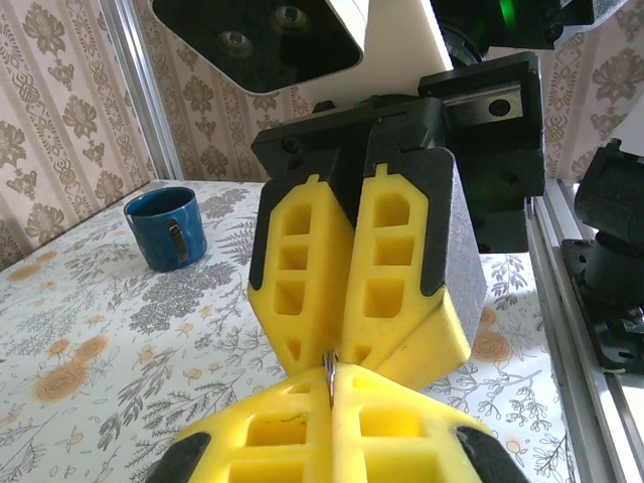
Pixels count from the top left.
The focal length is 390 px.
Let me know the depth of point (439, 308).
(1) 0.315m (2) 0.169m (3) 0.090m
3

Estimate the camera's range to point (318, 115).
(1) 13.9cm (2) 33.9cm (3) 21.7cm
1

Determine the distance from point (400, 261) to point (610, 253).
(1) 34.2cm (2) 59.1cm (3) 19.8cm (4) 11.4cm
1

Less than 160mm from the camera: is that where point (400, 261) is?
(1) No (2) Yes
2

